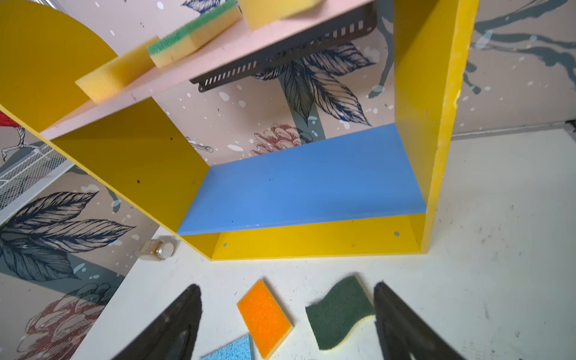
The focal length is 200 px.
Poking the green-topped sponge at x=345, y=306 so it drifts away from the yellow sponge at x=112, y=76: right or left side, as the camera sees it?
left
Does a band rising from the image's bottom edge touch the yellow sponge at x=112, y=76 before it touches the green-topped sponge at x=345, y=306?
no
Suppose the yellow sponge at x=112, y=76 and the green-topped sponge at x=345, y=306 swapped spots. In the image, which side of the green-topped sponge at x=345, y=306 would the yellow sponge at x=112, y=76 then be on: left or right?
right
